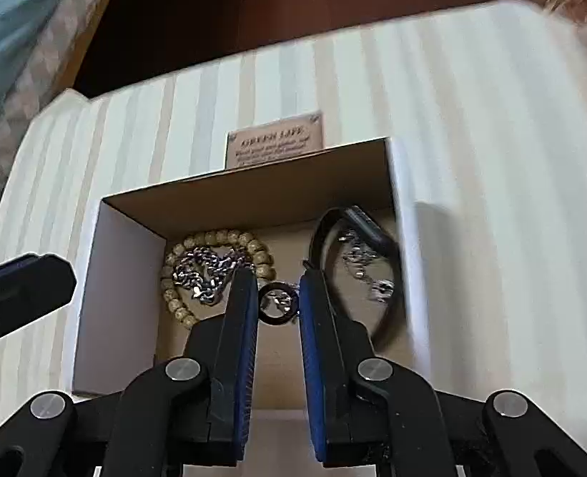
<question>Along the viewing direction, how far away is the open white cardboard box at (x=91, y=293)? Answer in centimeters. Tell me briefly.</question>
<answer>Roughly 23.5 centimetres from the viewpoint.</answer>
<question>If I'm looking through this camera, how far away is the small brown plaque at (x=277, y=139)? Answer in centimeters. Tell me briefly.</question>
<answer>Close to 30.9 centimetres.</answer>
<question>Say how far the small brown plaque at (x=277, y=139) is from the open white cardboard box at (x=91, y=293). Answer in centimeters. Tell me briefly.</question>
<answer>Around 16.5 centimetres.</answer>
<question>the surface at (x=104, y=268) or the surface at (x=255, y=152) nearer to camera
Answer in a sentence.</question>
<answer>It's the surface at (x=104, y=268).</answer>
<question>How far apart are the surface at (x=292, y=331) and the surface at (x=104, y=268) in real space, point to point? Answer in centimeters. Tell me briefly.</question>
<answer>Roughly 11.6 centimetres in a straight line.</answer>
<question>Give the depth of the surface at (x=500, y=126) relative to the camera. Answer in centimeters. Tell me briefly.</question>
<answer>Close to 25.0 centimetres.</answer>
